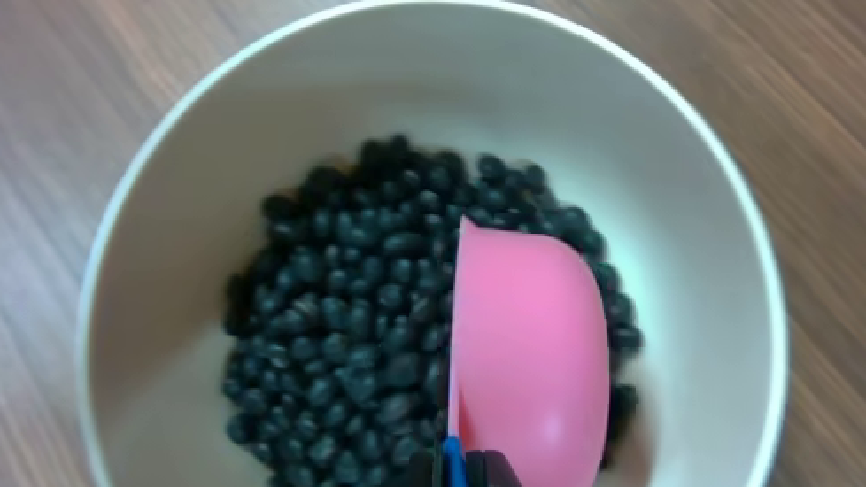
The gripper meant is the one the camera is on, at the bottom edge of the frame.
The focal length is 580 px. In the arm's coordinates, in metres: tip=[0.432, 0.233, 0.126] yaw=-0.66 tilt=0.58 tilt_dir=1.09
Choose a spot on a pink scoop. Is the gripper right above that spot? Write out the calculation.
Pink scoop: pixel (530, 376)
Spot straight below the gripper: (500, 405)
Offset right in the image: about 0.012 m
Offset up in the image: about 0.016 m
Image right, in the arm's axes = (cos(yaw), sin(yaw)) = (cos(-0.66), sin(-0.66)) = (0.790, -0.613)
Image up, in the arm's axes = (-sin(yaw), cos(yaw)) = (0.613, 0.790)
Move = offset right * image right + offset up * image up = 0.012 * (0.790, -0.613) + 0.016 * (0.613, 0.790) = (0.019, 0.005) m
Target = tip + move = (0.432, 0.233) + (0.019, 0.005) = (0.451, 0.238) m
Distance to move = sqrt(0.019^2 + 0.005^2) = 0.01965 m
Lined up (within 0.02 m)? 0.01965 < 0.02, so yes
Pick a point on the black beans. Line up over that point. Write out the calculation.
Black beans: pixel (333, 376)
Spot straight below the gripper: (500, 405)
Offset right in the image: about -0.048 m
Offset up in the image: about 0.013 m
Image right, in the arm's axes = (cos(yaw), sin(yaw)) = (cos(-0.66), sin(-0.66)) = (0.790, -0.613)
Image up, in the arm's axes = (-sin(yaw), cos(yaw)) = (0.613, 0.790)
Move = offset right * image right + offset up * image up = -0.048 * (0.790, -0.613) + 0.013 * (0.613, 0.790) = (-0.030, 0.040) m
Target = tip + move = (0.432, 0.233) + (-0.030, 0.040) = (0.402, 0.273) m
Distance to move = sqrt((-0.030)^2 + 0.040^2) = 0.050 m
Lined up to begin with (within 0.02 m)? 0.050 >= 0.02, so no
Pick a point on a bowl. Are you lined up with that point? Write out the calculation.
Bowl: pixel (705, 287)
Spot straight below the gripper: (500, 405)
Offset right in the image: about 0.056 m
Offset up in the image: about 0.037 m
Image right, in the arm's axes = (cos(yaw), sin(yaw)) = (cos(-0.66), sin(-0.66)) = (0.790, -0.613)
Image up, in the arm's axes = (-sin(yaw), cos(yaw)) = (0.613, 0.790)
Move = offset right * image right + offset up * image up = 0.056 * (0.790, -0.613) + 0.037 * (0.613, 0.790) = (0.067, -0.005) m
Target = tip + move = (0.432, 0.233) + (0.067, -0.005) = (0.499, 0.228) m
Distance to move = sqrt(0.067^2 + (-0.005)^2) = 0.067 m
Lined up (within 0.02 m)? 0.067 >= 0.02, so no
